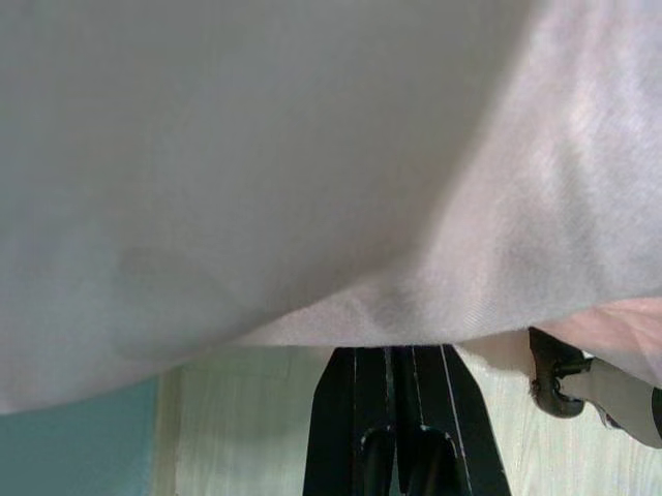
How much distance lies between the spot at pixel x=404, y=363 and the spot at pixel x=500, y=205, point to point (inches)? 1.4 in.
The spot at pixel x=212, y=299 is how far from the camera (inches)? 2.9 in.
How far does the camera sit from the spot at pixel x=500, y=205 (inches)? 2.5 in.
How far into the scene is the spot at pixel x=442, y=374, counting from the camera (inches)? 3.0 in.
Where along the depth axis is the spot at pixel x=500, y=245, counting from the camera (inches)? 2.5 in.
